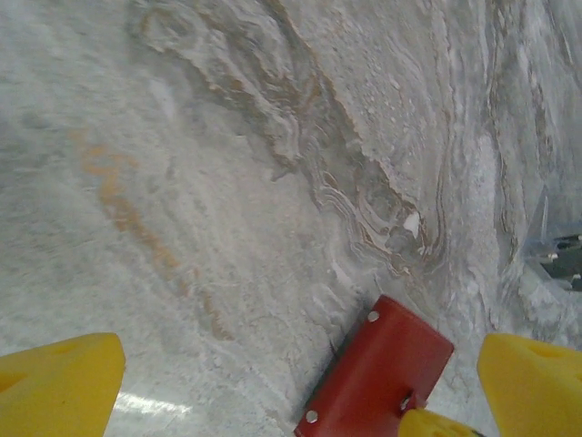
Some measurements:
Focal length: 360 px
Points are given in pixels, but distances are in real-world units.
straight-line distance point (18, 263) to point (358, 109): 0.191 m
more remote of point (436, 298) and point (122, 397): Point (436, 298)
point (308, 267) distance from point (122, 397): 0.117 m
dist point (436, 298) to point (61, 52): 0.310 m
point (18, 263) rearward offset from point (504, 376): 0.049 m
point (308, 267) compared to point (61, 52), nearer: Point (61, 52)
